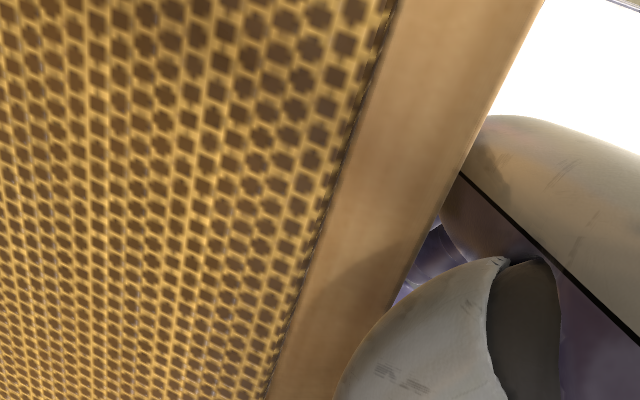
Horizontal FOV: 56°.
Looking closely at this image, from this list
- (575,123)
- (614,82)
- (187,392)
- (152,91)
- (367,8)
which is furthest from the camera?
(614,82)

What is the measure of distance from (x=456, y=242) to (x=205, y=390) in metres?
0.080

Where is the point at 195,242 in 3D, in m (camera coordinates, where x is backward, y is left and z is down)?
(-0.124, 0.026, 0.009)

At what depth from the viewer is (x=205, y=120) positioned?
0.105 meters

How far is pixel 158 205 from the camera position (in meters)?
0.122

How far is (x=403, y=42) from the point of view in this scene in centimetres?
8.6

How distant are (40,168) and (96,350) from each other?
5.9cm

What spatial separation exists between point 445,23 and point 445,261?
0.315 ft

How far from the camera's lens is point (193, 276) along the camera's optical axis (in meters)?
0.131

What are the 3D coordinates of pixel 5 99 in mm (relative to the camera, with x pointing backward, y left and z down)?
(-121, 63, -20)

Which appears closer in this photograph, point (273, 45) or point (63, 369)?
point (273, 45)

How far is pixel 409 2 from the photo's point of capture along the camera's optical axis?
0.083m

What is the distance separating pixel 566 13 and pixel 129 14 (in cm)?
169.9

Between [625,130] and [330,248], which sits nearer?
[330,248]

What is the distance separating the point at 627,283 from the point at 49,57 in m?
0.101

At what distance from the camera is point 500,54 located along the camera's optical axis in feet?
0.269

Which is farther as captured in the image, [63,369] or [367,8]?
[63,369]

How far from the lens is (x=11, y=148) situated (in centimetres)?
12.9

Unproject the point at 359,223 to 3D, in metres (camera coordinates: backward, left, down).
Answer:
(-0.108, -0.007, 0.004)

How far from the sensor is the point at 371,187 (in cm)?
10.2

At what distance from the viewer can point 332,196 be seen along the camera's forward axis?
10.8 cm

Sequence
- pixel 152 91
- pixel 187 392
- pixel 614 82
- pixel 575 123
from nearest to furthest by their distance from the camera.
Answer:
pixel 152 91 → pixel 187 392 → pixel 575 123 → pixel 614 82

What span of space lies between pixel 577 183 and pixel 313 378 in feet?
0.255
